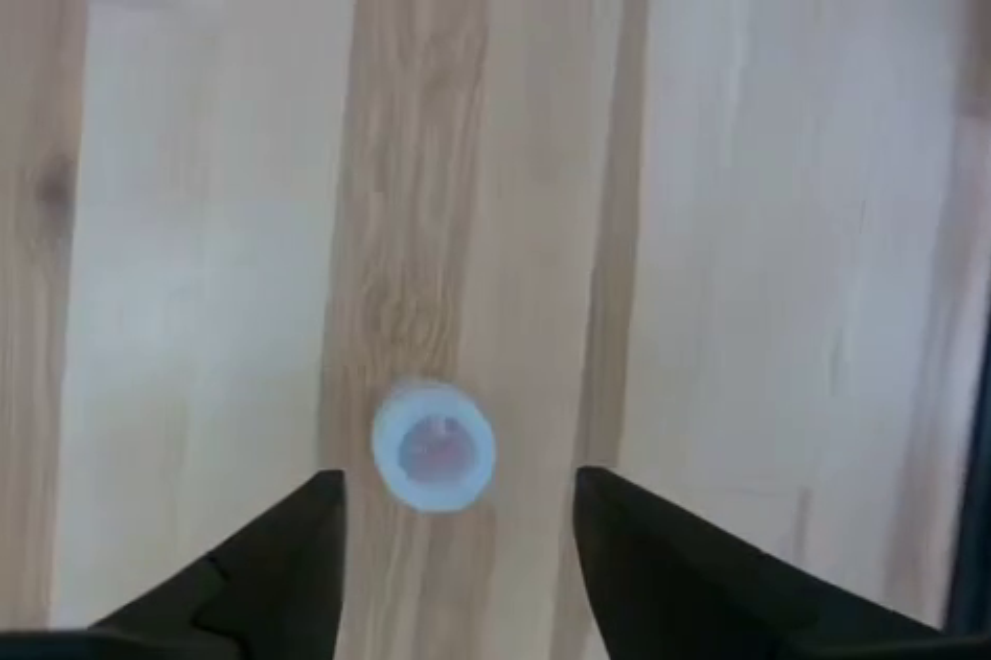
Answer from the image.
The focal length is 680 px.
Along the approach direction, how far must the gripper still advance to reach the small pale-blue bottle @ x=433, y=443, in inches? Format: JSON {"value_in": 3.1}
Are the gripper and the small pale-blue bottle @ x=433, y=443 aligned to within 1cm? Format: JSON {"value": false}
